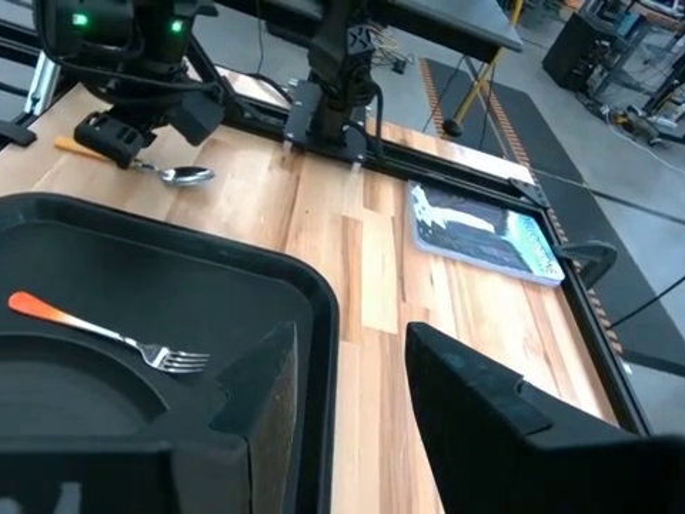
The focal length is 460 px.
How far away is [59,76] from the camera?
0.592m

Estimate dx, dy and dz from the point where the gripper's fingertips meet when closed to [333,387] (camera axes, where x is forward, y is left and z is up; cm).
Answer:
(27.5, 1.2, -8.9)

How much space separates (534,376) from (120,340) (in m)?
0.421

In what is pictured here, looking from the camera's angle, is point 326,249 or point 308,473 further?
point 326,249

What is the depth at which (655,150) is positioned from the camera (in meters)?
4.272

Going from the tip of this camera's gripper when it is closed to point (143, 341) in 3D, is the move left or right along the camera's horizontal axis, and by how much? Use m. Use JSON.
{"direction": "left", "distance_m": 0.172}

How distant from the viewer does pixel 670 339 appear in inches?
88.12

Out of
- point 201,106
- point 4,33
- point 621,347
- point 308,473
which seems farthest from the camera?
point 621,347

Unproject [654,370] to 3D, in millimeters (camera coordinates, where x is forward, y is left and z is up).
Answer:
(2032, -1321, -483)

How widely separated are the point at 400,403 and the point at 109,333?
0.262 meters

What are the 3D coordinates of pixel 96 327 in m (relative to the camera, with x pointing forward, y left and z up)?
(0.368, 0.203, -0.058)

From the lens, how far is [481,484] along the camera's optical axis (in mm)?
70

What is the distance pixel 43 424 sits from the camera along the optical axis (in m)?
0.294

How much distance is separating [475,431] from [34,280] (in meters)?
0.427

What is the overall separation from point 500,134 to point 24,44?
10.512 ft

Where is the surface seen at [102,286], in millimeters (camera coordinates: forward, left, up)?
(406, 219, -27)

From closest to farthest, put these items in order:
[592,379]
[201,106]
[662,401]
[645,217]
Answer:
[201,106], [592,379], [662,401], [645,217]

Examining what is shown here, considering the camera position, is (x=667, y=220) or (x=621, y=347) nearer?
(x=621, y=347)

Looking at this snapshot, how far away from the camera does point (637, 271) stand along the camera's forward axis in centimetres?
259.2

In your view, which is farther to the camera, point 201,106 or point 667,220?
point 667,220

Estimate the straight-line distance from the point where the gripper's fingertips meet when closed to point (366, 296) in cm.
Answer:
40.6

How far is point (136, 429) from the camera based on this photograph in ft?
1.017

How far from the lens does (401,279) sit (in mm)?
554

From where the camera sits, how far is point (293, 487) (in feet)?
1.094

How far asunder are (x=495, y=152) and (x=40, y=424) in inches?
124.43

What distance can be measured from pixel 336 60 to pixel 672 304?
8.464 ft

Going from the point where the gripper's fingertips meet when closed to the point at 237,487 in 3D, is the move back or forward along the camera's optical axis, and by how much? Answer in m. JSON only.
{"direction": "back", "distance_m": 0.055}
